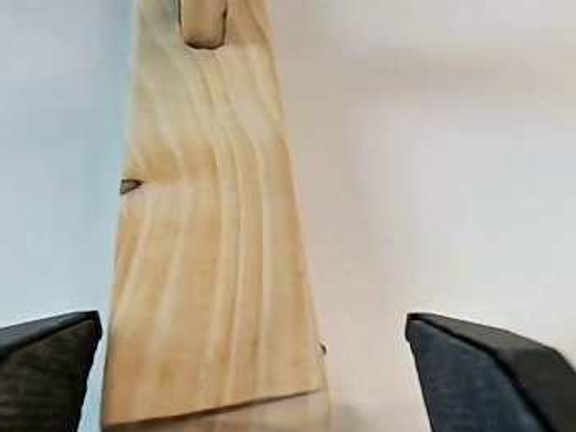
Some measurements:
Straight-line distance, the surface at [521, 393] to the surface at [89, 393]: 8.6 centimetres.
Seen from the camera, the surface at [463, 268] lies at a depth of 14.6 centimetres.
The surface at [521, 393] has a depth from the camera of 6.3 centimetres.
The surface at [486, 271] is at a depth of 14.7 centimetres.
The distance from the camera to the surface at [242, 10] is 14.9 centimetres.
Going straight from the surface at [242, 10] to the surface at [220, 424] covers 11.4 centimetres.
